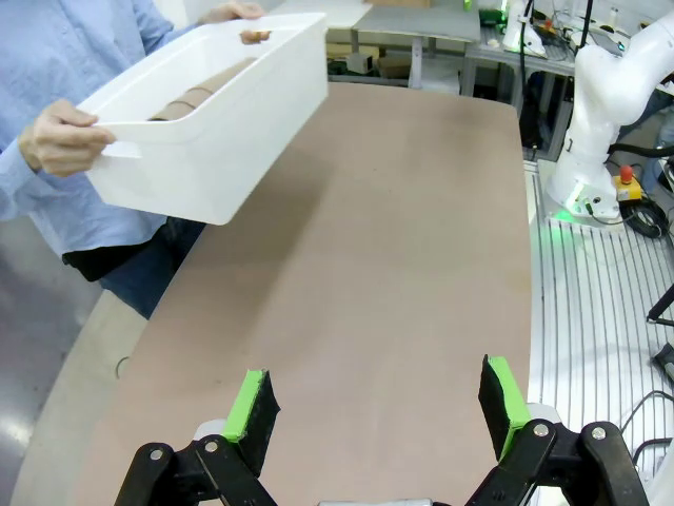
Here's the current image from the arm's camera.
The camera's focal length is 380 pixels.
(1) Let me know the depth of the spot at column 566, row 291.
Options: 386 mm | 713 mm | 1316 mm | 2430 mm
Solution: 713 mm
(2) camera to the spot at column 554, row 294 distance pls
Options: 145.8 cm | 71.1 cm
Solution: 71.1 cm
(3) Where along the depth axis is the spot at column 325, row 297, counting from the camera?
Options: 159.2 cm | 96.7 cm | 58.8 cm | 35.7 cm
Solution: 58.8 cm
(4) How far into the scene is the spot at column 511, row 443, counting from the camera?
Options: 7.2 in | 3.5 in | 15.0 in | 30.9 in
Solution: 3.5 in
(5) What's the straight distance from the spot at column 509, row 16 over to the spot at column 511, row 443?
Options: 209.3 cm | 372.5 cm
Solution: 209.3 cm
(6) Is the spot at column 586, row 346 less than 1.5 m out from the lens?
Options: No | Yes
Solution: Yes
